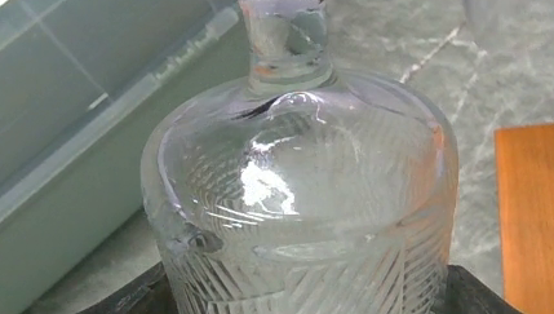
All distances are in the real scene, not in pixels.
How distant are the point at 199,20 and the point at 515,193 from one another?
0.278m

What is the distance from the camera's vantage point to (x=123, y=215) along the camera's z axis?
0.517 meters

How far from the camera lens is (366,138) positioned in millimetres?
104

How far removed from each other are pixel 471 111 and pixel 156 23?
10.23 inches

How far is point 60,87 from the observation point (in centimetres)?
42.9

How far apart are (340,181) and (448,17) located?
48.0 centimetres

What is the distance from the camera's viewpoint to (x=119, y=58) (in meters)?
0.444

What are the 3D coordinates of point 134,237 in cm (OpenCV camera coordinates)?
(-12.7, 7.3, 51.7)

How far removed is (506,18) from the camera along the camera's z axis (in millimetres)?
505

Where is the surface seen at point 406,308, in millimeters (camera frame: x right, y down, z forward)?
(27, 31, 113)

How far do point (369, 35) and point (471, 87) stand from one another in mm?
131

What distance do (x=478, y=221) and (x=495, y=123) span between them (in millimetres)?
92

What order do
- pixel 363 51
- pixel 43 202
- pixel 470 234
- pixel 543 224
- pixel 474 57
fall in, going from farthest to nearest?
pixel 363 51 > pixel 474 57 > pixel 43 202 > pixel 470 234 > pixel 543 224

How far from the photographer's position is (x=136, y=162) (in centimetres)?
48.8

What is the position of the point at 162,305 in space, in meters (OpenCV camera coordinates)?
(-0.025, 0.032, 0.122)

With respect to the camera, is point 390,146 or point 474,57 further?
point 474,57

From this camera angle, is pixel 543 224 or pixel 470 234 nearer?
pixel 543 224

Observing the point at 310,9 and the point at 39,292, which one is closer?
the point at 310,9

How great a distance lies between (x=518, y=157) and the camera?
39.0 centimetres

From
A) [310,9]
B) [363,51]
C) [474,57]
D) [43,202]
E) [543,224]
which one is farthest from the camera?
[363,51]

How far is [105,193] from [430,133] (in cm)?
41.5

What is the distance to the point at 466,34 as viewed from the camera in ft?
1.680

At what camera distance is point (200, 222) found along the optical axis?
104 mm
